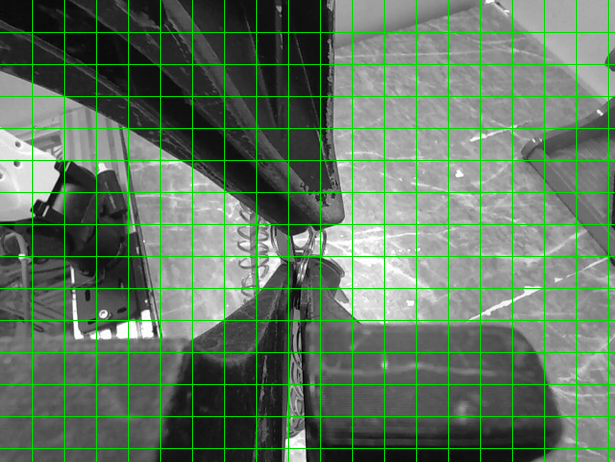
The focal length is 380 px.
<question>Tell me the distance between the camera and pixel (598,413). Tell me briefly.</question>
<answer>37.6 cm or so.</answer>
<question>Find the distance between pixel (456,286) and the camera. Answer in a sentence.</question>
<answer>That's 44.7 cm.</answer>
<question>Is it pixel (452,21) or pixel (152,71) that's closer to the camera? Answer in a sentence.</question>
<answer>It looks like pixel (152,71) is nearer.</answer>
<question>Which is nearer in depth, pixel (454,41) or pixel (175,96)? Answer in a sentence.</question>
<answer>The closer one is pixel (175,96).</answer>
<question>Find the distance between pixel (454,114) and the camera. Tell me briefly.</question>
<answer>About 58.0 cm from the camera.</answer>
